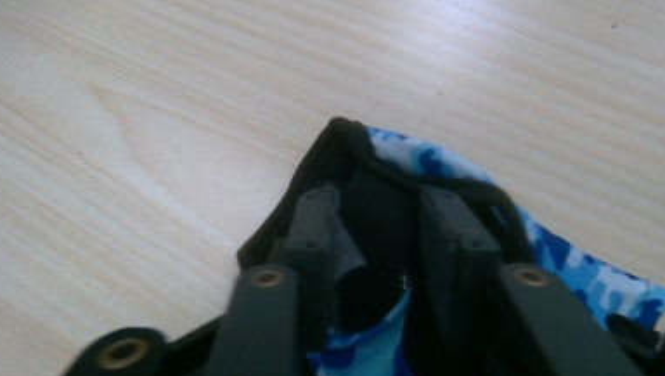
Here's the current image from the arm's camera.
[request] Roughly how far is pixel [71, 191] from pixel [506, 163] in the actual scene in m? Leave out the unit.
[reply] 0.15
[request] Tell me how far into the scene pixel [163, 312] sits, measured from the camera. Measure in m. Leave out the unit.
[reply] 0.11
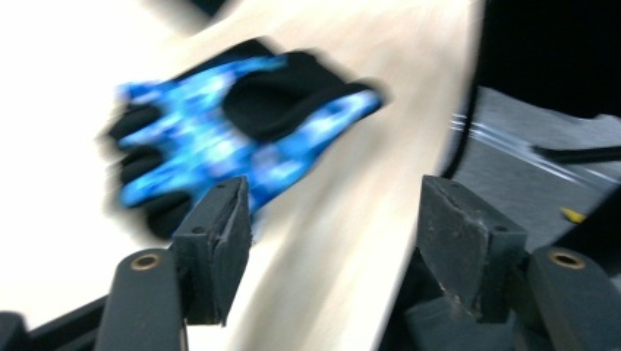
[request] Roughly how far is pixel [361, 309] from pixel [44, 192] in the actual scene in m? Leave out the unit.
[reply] 0.15
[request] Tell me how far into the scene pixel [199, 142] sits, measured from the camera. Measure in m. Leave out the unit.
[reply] 0.14
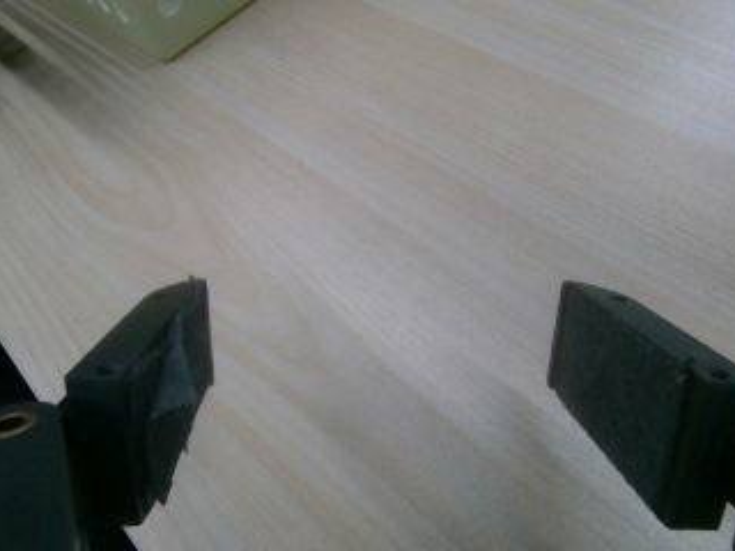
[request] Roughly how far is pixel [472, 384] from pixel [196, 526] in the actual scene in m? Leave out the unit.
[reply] 0.08
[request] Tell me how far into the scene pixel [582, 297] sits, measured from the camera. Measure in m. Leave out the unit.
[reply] 0.09
